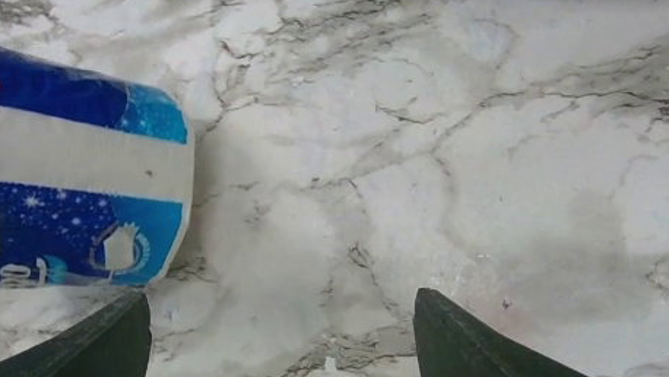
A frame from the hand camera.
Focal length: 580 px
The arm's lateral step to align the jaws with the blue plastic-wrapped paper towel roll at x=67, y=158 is 8.6 centimetres to the left.
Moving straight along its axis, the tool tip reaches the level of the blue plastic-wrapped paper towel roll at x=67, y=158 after 8.6 centimetres.
